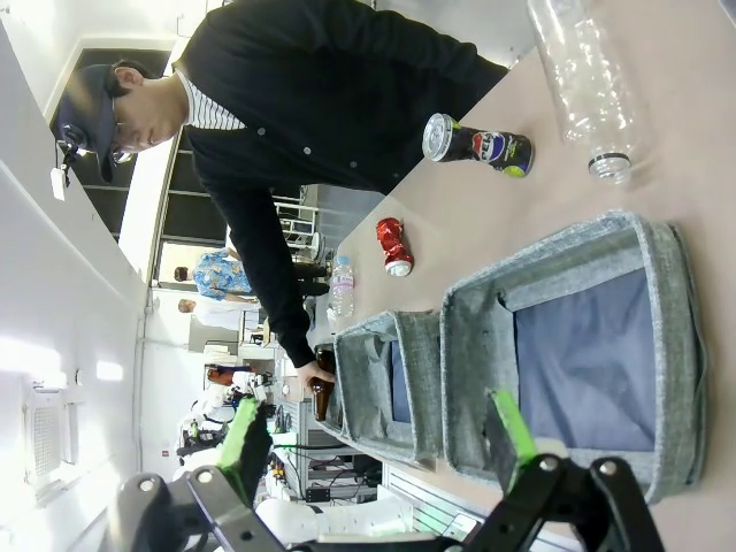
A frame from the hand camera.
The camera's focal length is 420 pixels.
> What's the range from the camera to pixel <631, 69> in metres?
~0.31 m
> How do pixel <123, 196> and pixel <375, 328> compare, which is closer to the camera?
pixel <375, 328>
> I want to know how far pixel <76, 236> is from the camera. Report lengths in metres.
~2.81 m
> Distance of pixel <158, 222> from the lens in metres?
~5.15 m
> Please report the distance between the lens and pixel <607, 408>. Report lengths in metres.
~0.33 m
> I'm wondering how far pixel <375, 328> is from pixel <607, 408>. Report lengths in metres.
~0.40 m
